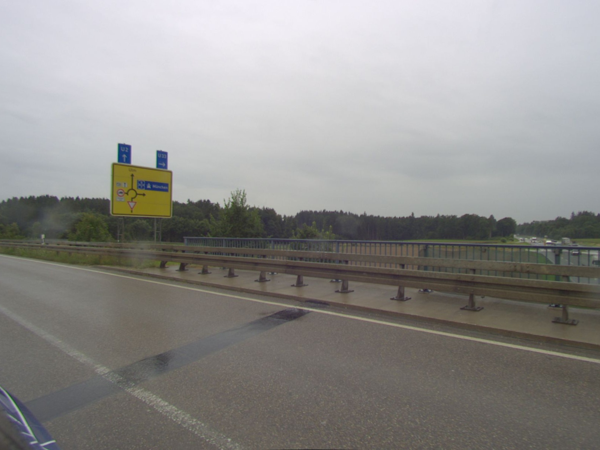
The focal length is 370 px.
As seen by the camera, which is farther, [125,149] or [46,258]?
[46,258]

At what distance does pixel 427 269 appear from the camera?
765cm

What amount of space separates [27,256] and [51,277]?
40.9 ft

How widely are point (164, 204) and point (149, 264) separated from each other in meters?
5.13

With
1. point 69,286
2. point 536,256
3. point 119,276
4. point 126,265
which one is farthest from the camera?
point 126,265

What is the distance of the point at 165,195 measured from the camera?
64.2 feet

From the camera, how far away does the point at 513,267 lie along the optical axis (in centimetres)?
574

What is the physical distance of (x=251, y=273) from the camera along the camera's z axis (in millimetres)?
11453

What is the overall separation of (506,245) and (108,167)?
17019 millimetres

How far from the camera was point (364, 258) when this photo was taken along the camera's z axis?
760 centimetres

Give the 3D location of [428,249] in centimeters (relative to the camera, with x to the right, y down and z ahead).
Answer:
(264, 50, 756)

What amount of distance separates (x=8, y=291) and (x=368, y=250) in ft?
30.4

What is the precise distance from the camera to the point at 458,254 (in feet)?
23.6

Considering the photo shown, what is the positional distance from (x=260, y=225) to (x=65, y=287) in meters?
14.4

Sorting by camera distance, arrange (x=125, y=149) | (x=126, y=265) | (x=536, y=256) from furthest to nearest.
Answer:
(x=125, y=149) → (x=126, y=265) → (x=536, y=256)

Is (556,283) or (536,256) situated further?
(536,256)

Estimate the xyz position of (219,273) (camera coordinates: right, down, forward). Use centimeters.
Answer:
(-246, 146, 1159)

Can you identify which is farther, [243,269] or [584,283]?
[243,269]

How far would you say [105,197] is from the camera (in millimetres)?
17653

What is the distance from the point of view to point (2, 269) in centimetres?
1663

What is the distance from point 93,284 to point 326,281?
6952 mm

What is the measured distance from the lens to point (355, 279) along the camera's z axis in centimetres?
743

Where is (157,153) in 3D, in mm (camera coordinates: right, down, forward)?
(-7249, -3528, 19331)
